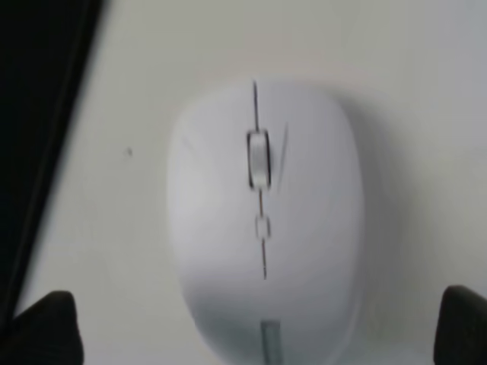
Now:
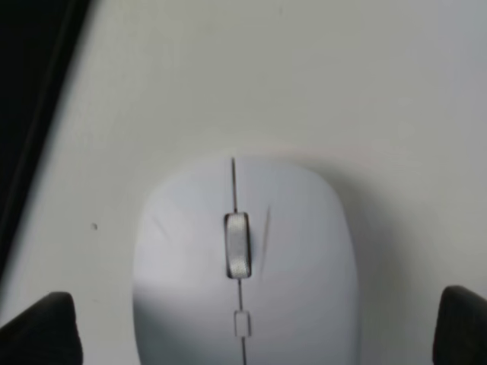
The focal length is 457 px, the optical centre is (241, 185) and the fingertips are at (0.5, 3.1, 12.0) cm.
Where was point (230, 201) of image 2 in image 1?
[252, 120]
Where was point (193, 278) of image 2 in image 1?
[218, 189]
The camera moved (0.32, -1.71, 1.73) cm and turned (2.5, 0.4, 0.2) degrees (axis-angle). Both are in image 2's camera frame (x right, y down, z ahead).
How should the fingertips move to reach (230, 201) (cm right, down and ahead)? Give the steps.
Same point in image 1: (252, 120)
Lens distortion: small
Without the rotation = (252, 120) rotated by (-2.5, -0.4, -0.2) degrees = (249, 140)
Disparity in y = 140 − 201 = -61 px
Pixels from centre = 140 − 185 = -45 px
Depth = (focal length × move down − pixels from centre × move ahead) ÷ disparity = (457 × (-1.71) − (-45) × 1.73) ÷ (-61) = (-781.47 − (-77.85)) ÷ (-61) = -703.62 ÷ (-61) = 11.5 cm
Right of the camera = (x − centre x) × depth ÷ focal length = (230 − 241) × 11.5 ÷ 457 = -0.3 cm
Down from the camera = (y − centre y) × depth ÷ focal length = (201 − 185) × 11.5 ÷ 457 = 0.4 cm
From the fingertips = (right, down, depth) − fingertips = (-0.3, 0.4, 11.5) − (0.5, 3.1, 12.0) = (-0.8, -2.7, -0.5) cm
Between the fingers? no
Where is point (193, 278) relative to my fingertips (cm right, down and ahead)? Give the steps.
Same point in image 1: (218, 189)
Lens distortion: small
Without the rotation = (218, 189) rotated by (-2.5, -0.4, -0.2) degrees = (215, 209)
Disparity in y = 209 − 278 = -69 px
Pixels from centre = 209 − 185 = 24 px
Depth = (focal length × move down − pixels from centre × move ahead) ÷ disparity = (457 × (-1.71) − 24 × 1.73) ÷ (-69) = (-781.47 − 41.52) ÷ (-69) = -822.99 ÷ (-69) = 11.9 cm
Right of the camera = (x − centre x) × depth ÷ focal length = (193 − 241) × 11.9 ÷ 457 = -1.2 cm
Down from the camera = (y − centre y) × depth ÷ focal length = (278 − 185) × 11.9 ÷ 457 = 2.4 cm
From the fingertips = (right, down, depth) − fingertips = (-1.2, 2.4, 11.9) − (0.5, 3.1, 12.0) = (-1.7, -0.7, -0.1) cm
Between the fingers? yes
